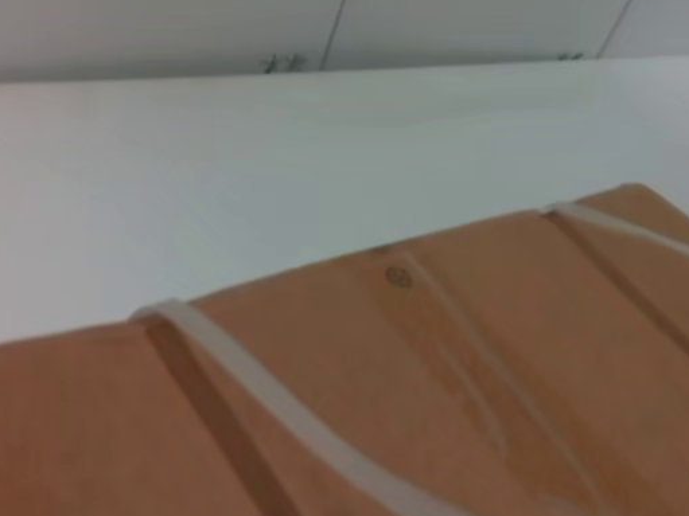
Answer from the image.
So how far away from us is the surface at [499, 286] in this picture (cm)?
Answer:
48.2
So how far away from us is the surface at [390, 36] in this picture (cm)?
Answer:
75.7
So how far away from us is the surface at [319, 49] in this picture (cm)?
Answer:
72.1
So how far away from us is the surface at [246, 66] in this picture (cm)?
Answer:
69.3
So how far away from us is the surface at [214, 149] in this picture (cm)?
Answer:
57.9
